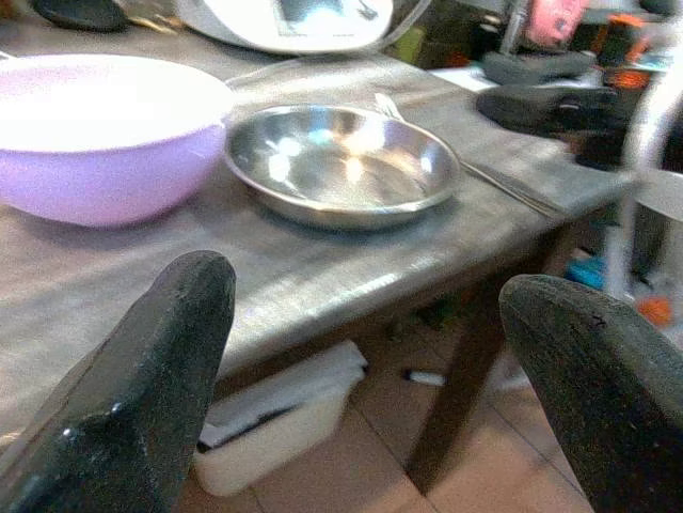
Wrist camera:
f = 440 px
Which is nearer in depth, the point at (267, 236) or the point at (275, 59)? The closer one is the point at (267, 236).
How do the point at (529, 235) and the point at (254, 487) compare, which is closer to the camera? Closer: the point at (529, 235)
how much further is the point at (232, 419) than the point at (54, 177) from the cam 445mm more distance.
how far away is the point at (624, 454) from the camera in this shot It's 64mm away.
